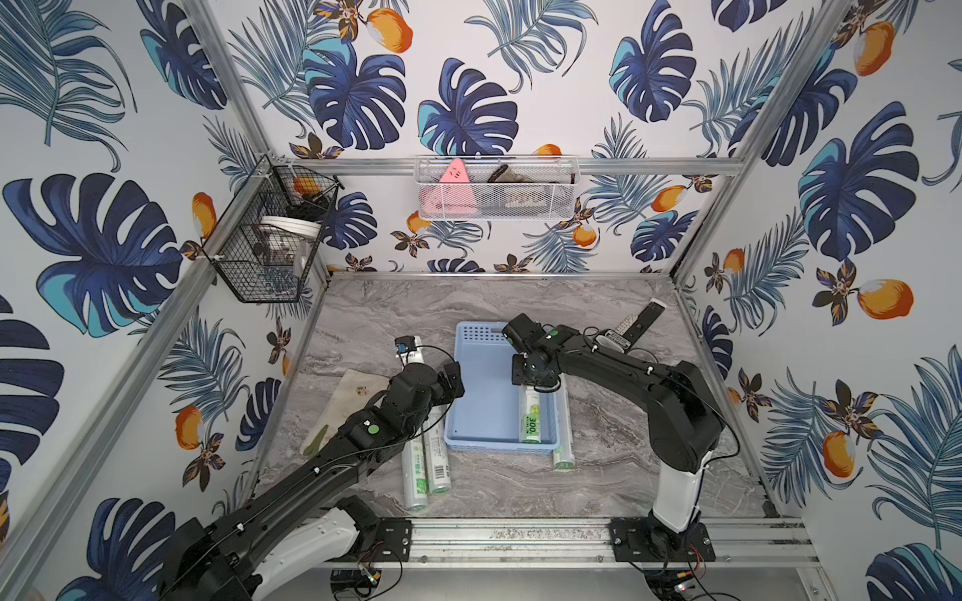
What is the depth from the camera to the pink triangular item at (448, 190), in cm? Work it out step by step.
Actual span ~ 11.6 cm
Opposite edges: (448, 165), (448, 215)
Span in pixels = 215 - 165 = 50 px
Focal length ~ 370 px
Depth = focal length * actual span / span in pixels = 370 * 11.6 / 50 = 85.8 cm
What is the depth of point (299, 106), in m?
0.857
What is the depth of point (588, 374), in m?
0.615
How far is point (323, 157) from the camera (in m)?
0.958
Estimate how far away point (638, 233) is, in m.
1.157
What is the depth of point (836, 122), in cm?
73.2
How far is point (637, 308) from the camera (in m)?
1.147
